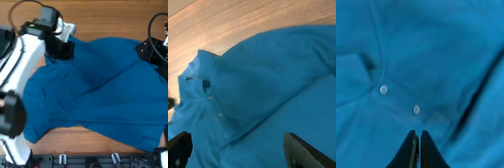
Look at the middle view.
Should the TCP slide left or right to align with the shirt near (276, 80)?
Right
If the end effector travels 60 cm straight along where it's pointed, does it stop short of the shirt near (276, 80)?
Nope
